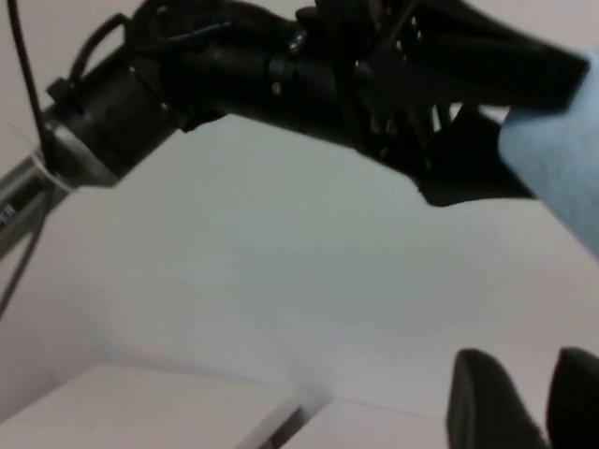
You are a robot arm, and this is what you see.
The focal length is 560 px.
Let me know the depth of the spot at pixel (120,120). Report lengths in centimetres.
Roughly 33.4 centimetres.
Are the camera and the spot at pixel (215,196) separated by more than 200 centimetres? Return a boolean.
False
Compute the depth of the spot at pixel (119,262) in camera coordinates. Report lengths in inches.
Roughly 41.8 inches.
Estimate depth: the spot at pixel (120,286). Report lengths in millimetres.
Roughly 1086 millimetres.
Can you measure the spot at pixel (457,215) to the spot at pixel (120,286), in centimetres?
Roughly 69.0 centimetres.
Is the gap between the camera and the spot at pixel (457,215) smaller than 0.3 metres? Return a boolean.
False
